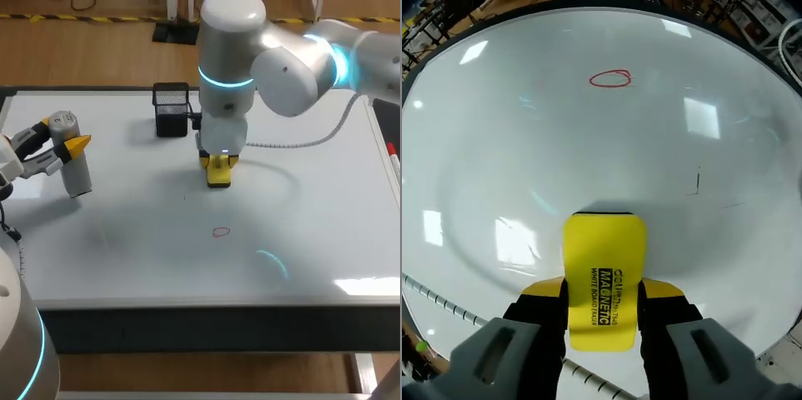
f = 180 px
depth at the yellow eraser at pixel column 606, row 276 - 9.3 centimeters.
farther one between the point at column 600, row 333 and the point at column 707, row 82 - The point at column 707, row 82.
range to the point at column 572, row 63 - 12.5 centimeters.
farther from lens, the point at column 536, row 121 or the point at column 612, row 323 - The point at column 536, row 121.
